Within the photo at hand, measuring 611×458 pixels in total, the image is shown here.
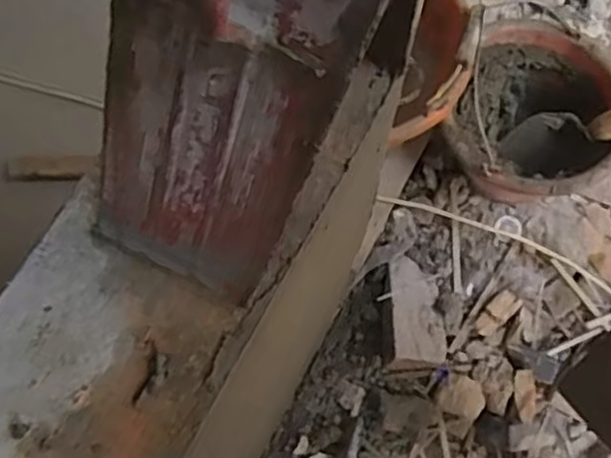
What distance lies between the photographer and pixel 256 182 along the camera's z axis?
29.3 cm

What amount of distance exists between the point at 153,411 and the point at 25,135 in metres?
0.773

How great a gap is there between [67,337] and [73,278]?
0.029 meters

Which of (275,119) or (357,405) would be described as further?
(357,405)

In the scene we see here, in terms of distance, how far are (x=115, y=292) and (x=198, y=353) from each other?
0.170ft

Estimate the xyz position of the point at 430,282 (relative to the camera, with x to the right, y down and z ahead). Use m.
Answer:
(0.179, 0.077, 0.978)

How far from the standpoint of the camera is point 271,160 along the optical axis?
284mm

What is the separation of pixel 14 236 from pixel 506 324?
27.77 inches

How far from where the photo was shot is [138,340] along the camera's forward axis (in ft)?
1.117

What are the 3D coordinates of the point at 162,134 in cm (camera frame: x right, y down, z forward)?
(-6.1, -4.0, 29.7)

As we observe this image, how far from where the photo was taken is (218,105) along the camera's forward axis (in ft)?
0.909

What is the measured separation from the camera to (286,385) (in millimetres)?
915

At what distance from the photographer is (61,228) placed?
1.153ft

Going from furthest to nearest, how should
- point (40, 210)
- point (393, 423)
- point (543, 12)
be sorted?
point (543, 12) → point (40, 210) → point (393, 423)

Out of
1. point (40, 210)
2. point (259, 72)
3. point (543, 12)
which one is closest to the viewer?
point (259, 72)

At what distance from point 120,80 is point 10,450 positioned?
178 millimetres

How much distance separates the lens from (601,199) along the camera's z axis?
999 millimetres

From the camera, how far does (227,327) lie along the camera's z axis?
346 millimetres

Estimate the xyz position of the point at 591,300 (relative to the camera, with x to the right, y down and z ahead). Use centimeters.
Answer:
(40.2, 10.0, 94.7)

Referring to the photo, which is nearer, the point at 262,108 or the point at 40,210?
the point at 262,108

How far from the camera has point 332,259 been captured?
90.0 cm

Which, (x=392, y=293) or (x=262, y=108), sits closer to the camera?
(x=262, y=108)

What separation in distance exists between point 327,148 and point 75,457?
19.9 centimetres
